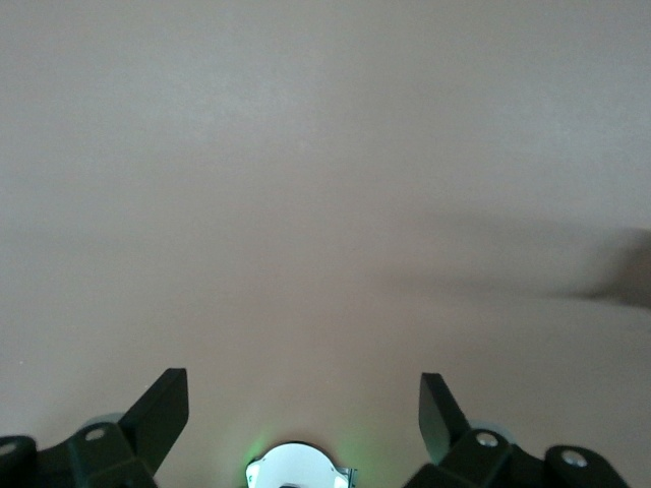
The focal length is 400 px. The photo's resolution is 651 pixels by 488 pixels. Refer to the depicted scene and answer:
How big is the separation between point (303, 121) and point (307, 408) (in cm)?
46.0

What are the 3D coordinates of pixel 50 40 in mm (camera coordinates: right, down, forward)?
(-399, -299, 561)

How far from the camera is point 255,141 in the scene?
0.567 meters

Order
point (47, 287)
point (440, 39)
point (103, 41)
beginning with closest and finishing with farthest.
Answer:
point (440, 39) < point (103, 41) < point (47, 287)

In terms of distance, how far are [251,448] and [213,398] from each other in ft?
0.382

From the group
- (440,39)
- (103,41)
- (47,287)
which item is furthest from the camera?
(47,287)

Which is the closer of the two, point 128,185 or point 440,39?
point 440,39

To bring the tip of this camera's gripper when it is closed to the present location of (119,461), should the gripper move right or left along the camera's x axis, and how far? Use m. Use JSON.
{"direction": "left", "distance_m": 0.041}

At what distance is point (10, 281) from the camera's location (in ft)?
2.165

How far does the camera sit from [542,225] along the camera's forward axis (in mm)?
556

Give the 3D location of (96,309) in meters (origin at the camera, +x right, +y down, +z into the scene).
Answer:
(-0.390, 0.103, 0.657)

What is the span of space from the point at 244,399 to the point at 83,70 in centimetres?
56.6

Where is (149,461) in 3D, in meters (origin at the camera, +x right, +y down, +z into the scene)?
(-0.056, 0.066, 0.121)

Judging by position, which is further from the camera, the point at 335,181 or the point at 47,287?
the point at 47,287

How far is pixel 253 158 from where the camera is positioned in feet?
1.878

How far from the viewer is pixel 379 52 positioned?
1.719ft

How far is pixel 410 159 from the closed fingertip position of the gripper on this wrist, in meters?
0.448

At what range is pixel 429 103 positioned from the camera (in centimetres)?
53.3

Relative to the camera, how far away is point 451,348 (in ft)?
2.006

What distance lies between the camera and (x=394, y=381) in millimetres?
634

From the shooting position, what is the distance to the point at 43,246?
638mm

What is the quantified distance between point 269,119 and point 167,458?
0.624m

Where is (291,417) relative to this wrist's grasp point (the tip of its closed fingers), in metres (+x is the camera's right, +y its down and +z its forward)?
(-0.053, 0.226, 0.505)

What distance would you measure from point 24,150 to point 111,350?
1.136 ft

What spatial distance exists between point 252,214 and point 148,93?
0.229 metres

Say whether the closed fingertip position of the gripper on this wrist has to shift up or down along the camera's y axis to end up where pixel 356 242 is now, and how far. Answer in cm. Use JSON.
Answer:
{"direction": "up", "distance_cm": 7.1}

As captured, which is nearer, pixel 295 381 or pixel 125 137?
pixel 125 137
